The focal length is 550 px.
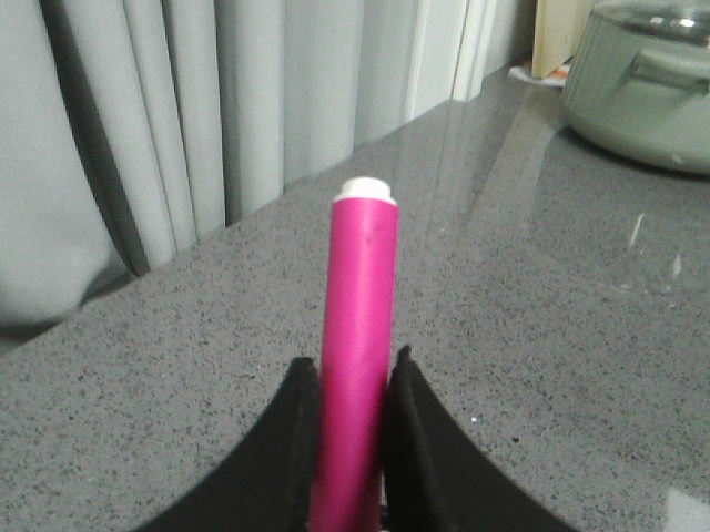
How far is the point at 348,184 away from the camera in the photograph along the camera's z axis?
0.380 ft

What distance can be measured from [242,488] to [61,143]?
0.31 m

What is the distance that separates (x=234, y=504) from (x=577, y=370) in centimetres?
29.7

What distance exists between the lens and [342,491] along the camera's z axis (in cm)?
10.1

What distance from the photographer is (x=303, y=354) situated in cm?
31.7

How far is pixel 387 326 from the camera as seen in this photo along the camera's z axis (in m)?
0.11

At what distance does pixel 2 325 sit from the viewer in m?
0.33

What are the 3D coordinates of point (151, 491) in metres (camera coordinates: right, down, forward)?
(-0.089, 0.108, 0.240)

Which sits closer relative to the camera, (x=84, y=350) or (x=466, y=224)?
(x=84, y=350)

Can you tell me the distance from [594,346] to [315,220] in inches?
8.82

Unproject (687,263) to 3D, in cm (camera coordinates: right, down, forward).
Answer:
(25.7, 1.5, 42.8)

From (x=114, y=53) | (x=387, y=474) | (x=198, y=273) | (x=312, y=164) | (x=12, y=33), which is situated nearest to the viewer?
(x=387, y=474)

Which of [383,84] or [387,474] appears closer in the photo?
[387,474]

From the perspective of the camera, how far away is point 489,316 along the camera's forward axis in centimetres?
35.7

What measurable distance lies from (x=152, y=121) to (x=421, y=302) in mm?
207

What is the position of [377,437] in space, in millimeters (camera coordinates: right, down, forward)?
(4, 37, 105)

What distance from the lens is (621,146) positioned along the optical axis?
575mm

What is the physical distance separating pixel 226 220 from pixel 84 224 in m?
0.14

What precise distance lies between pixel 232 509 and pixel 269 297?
29.7 centimetres

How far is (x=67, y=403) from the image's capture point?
276 mm

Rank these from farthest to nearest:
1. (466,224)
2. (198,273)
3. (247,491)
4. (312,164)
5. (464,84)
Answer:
(464,84) → (312,164) → (466,224) → (198,273) → (247,491)

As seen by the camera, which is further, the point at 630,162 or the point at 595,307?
the point at 630,162

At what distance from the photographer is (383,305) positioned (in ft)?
0.36
